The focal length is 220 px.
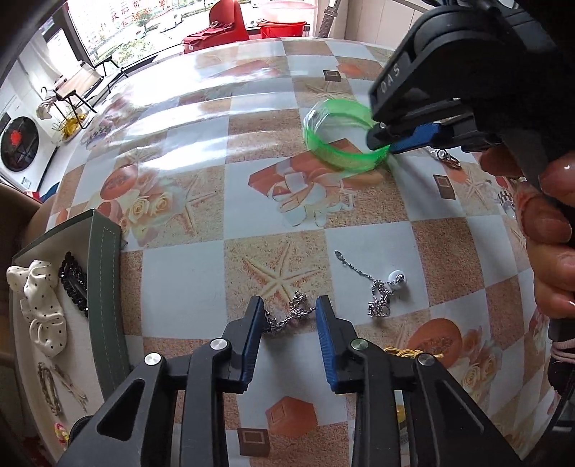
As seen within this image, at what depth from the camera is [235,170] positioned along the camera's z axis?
0.160 meters

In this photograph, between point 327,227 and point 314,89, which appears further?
point 314,89

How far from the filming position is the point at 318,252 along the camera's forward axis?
13.9 cm

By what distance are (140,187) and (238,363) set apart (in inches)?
6.68

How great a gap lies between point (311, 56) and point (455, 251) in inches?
11.33

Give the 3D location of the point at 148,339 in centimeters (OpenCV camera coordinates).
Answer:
(-9.7, 6.4, 12.0)

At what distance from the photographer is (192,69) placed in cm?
21.5

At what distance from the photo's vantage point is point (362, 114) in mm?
179

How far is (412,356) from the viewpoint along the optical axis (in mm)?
109

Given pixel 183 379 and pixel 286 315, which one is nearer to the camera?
pixel 183 379

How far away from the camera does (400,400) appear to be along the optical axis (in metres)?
0.108

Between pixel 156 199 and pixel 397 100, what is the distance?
179 millimetres

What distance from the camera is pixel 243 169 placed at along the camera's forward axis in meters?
0.161

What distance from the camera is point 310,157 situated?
0.538ft

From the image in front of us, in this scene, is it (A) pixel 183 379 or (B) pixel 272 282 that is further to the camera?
(B) pixel 272 282

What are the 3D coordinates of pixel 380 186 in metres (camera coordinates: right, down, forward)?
(0.069, -0.045, 0.156)

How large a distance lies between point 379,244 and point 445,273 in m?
0.059

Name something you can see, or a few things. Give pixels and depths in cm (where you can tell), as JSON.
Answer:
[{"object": "patterned table", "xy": [359, 64], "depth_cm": 21.4}, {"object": "silver chain earring", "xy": [288, 317]}]
